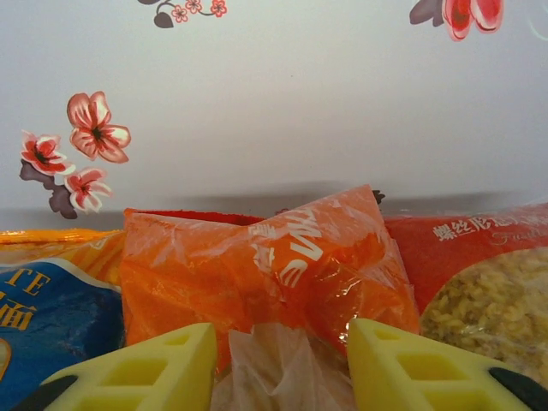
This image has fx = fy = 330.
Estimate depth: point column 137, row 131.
about 31.0 centimeters
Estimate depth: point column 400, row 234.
about 21.3 centimeters
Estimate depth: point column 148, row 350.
about 7.3 centimeters
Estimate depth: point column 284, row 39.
about 26.9 centimeters
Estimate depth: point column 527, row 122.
about 30.4 centimeters
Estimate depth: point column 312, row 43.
about 27.0 centimeters
